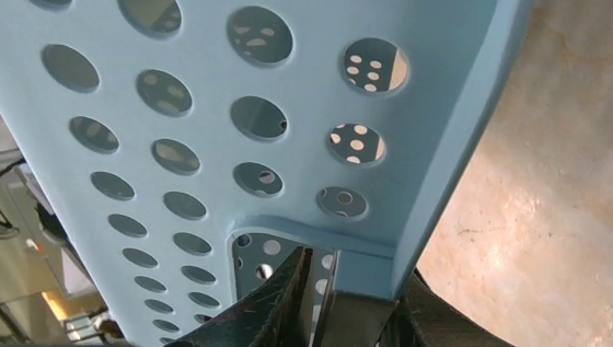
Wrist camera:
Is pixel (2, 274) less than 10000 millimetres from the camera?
Yes.
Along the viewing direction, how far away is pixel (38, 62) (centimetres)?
About 10.6 centimetres.
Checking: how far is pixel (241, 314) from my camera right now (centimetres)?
About 9.1 centimetres.
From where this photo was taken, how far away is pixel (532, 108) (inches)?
About 10.2 inches.
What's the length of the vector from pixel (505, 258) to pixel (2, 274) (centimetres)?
About 507.8 centimetres.
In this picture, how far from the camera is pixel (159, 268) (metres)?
About 0.162 metres.
